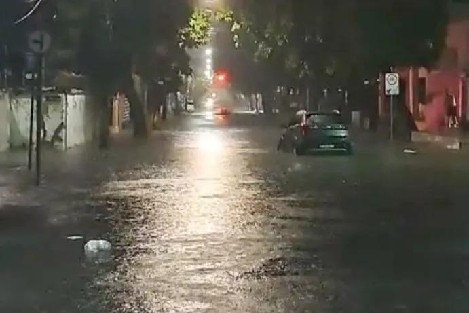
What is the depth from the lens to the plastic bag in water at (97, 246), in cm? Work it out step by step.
Opposite edges: (83, 247), (111, 245)
Actual span across the view: about 32.5 cm
Span in pixels = sqrt((111 - 83)^2 + (247 - 245)^2) = 28 px
Focal length: about 1180 px
Distance = focal length * actual span / span in pixels = 1180 * 32.5 / 28 = 1369.6 cm
